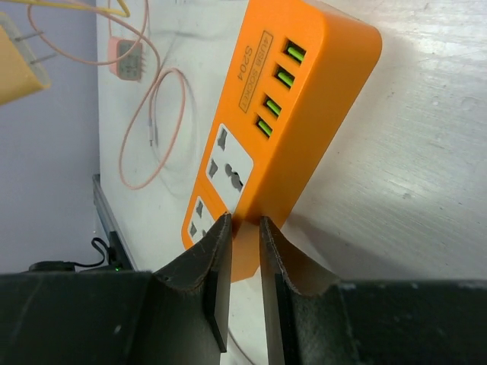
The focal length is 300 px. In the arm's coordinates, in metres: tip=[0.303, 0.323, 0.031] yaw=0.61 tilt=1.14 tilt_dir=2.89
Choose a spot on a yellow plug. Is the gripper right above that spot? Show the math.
Yellow plug: at (24, 76)
Where the gripper would land: (246, 223)
Offset right in the picture: about -0.088 m
Offset up in the picture: about 0.077 m
Picture right, in the arm's axes = (cos(yaw), sin(yaw)) = (cos(0.61), sin(0.61)) = (0.820, 0.573)
Picture up, in the arm's axes = (-sin(yaw), cos(yaw)) = (-0.573, 0.820)
Move = offset right * picture right + offset up * picture up = -0.088 * (0.820, 0.573) + 0.077 * (-0.573, 0.820) = (-0.116, 0.013) m
Goal = tip + move = (0.303, 0.323) + (-0.116, 0.013) = (0.187, 0.336) m
Distance to move = sqrt((-0.116)^2 + 0.013^2) = 0.117 m
Lined up (within 0.02 m)? 0.117 >= 0.02, so no
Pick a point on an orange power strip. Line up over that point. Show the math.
Orange power strip: at (305, 58)
Where the gripper would land: (246, 223)
Offset right in the picture: about 0.046 m
Offset up in the picture: about 0.067 m
Picture right, in the arm's axes = (cos(yaw), sin(yaw)) = (cos(0.61), sin(0.61)) = (0.820, 0.573)
Picture up, in the arm's axes = (-sin(yaw), cos(yaw)) = (-0.573, 0.820)
Move = offset right * picture right + offset up * picture up = 0.046 * (0.820, 0.573) + 0.067 * (-0.573, 0.820) = (-0.001, 0.081) m
Goal = tip + move = (0.303, 0.323) + (-0.001, 0.081) = (0.302, 0.404) m
Distance to move = sqrt((-0.001)^2 + 0.081^2) = 0.081 m
Lined up already (within 0.02 m)? 0.081 >= 0.02, so no
